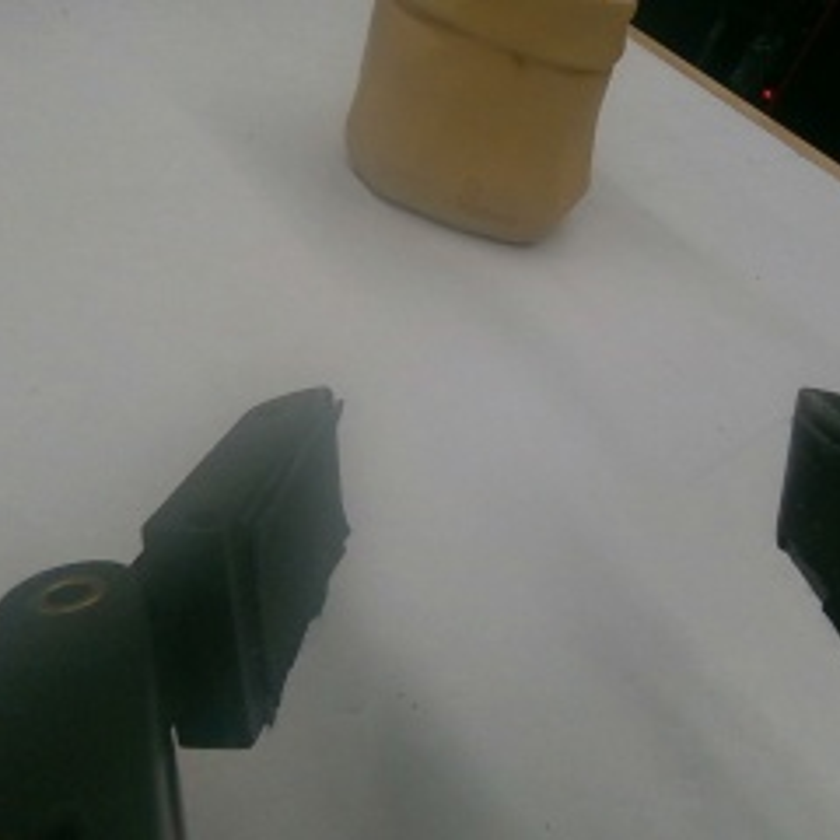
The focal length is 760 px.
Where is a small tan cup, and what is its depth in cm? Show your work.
Pixel: (484, 71)
Edge pixels: (362, 69), (593, 127)
Span in pixels = √((593 − 362)² + (127 − 69)²) = 238 px
Real span ≈ 7.1 cm
Distance from the camera = focal length × real span / span in pixels = 760 × 7.1 / 238 = 22.7 cm
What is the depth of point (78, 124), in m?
0.22
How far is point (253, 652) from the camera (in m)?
0.07
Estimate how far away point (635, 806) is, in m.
0.13
